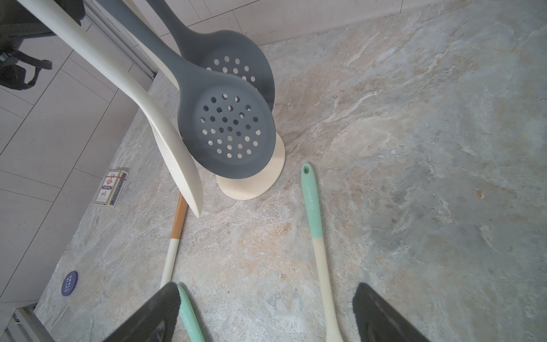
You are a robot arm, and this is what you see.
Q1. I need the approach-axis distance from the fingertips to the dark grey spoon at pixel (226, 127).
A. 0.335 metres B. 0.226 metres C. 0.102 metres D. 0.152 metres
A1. D

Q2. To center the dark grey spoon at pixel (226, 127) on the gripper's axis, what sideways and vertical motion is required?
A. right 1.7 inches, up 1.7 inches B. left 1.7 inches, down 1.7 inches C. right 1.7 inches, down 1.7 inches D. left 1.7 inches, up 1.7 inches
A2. D

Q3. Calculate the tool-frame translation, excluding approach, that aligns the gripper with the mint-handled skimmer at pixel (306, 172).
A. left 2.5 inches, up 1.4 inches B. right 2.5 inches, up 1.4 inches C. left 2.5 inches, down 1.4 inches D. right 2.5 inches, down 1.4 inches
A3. D

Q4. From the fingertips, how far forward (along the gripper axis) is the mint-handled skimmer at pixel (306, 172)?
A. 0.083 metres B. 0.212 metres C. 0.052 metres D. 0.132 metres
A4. B

